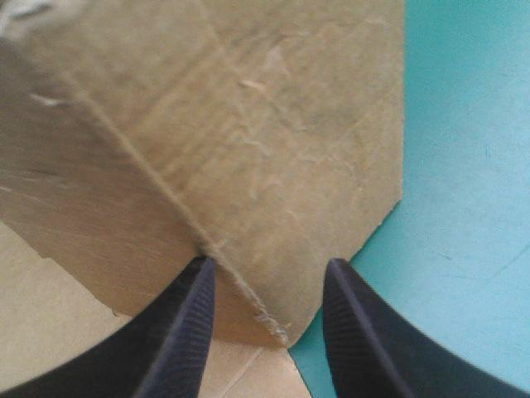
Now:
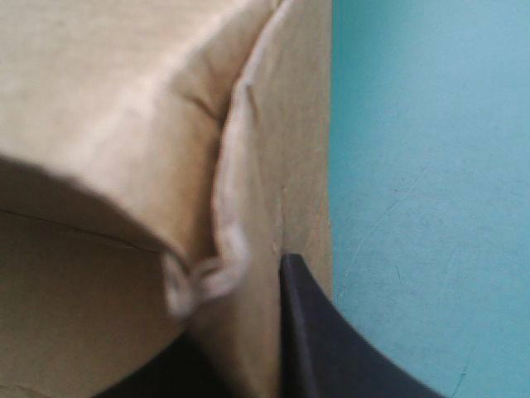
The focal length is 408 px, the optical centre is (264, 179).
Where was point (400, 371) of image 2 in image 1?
on the gripper
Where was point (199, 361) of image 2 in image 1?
on the gripper
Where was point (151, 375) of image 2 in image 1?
on the gripper
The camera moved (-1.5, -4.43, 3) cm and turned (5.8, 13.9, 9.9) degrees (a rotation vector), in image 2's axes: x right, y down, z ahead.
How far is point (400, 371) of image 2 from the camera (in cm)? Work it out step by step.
In image 1: it moves with the camera, so can't triangulate
Estimated depth: about 6.8 cm
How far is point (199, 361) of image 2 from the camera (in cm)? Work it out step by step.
In image 1: it moves with the camera, so can't triangulate
Estimated depth: about 6.9 cm
